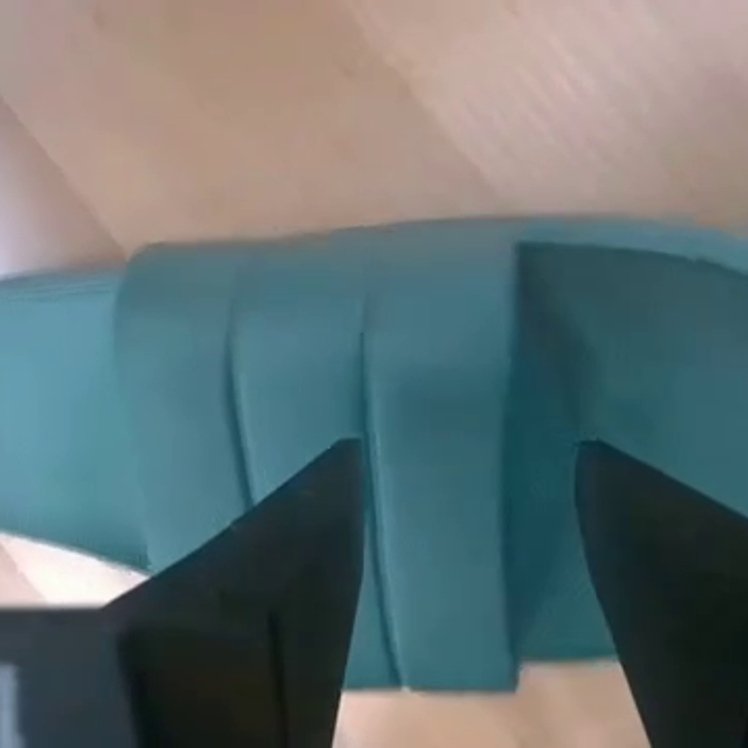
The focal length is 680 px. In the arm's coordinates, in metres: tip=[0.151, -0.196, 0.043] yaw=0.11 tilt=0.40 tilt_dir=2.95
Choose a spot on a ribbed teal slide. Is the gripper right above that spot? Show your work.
Ribbed teal slide: at (38, 445)
Where the gripper would land: (490, 445)
Gap right in the picture ≈ -0.146 m
Gap up in the picture ≈ -0.028 m
Picture right, in the arm's axes = (cos(yaw), sin(yaw)) = (cos(0.11), sin(0.11)) = (0.994, 0.110)
Picture up, in the arm's axes = (-sin(yaw), cos(yaw)) = (-0.110, 0.994)
Move = gap right * picture right + gap up * picture up = -0.146 * (0.994, 0.110) + (-0.028) * (-0.110, 0.994) = (-0.142, -0.044) m
New position = tip + move = (0.151, -0.196) + (-0.142, -0.044) = (0.009, -0.240) m
Length of the move = sqrt((-0.142)^2 + (-0.044)^2) = 0.149 m
Lined up (within 0.02 m)? 0.149 >= 0.02, so no
